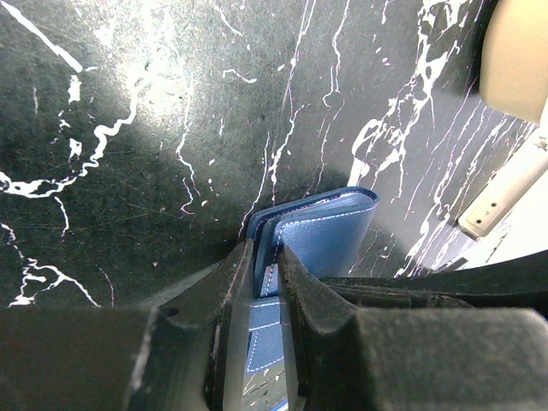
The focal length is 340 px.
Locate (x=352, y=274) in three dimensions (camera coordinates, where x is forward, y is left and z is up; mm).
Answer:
(259, -65, -51)

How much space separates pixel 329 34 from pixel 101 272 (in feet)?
0.376

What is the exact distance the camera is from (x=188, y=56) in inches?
3.65

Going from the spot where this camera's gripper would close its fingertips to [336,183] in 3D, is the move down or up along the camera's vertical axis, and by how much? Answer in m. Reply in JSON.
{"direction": "up", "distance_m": 0.031}

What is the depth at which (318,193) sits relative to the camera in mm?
169

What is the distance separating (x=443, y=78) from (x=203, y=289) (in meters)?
0.177

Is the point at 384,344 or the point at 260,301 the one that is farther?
the point at 260,301

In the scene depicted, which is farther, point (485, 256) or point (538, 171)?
point (485, 256)

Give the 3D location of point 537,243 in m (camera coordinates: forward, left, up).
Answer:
(0.611, -0.496, -0.066)

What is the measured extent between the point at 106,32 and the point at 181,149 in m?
0.038

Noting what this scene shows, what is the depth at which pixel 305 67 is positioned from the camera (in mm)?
120

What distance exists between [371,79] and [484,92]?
0.112 metres

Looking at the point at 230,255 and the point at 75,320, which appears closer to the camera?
the point at 75,320

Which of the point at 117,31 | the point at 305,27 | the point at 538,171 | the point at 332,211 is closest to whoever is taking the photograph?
the point at 117,31

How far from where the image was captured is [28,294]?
10.0cm

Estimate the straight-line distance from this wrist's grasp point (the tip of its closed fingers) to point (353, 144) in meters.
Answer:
0.069

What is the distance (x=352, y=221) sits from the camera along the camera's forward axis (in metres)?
0.162

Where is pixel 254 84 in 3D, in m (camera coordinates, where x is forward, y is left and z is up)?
(0.111, 0.004, 0.041)

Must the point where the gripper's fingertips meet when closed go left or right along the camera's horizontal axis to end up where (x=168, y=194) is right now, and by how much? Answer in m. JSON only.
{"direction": "left", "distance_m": 0.032}

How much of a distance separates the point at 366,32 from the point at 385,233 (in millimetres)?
163

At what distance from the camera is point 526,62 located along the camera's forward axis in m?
0.173

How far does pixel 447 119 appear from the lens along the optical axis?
0.713 ft

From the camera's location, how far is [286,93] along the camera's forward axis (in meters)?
0.122

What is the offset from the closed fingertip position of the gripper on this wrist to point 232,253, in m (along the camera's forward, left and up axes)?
(-0.022, 0.012, 0.001)

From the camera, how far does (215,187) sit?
0.408 feet

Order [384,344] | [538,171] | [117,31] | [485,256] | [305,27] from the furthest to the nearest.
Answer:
[485,256] → [538,171] → [305,27] → [117,31] → [384,344]

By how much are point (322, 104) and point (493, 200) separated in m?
0.329
